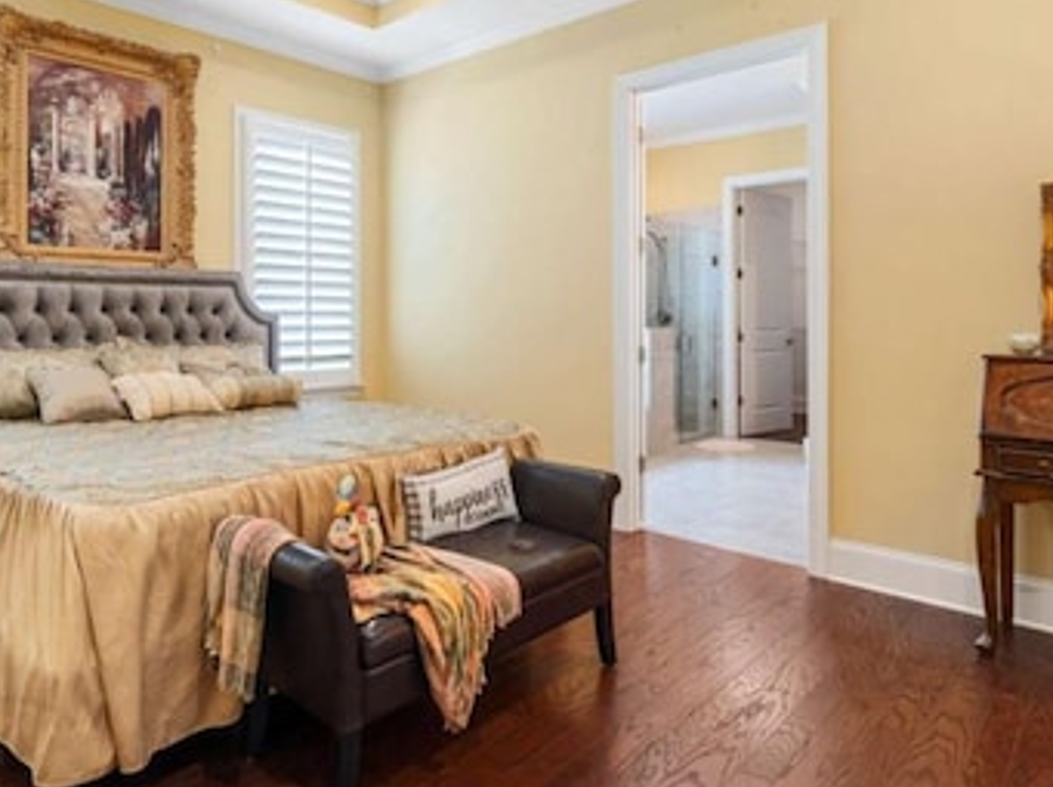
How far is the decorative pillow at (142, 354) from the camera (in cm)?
374.4
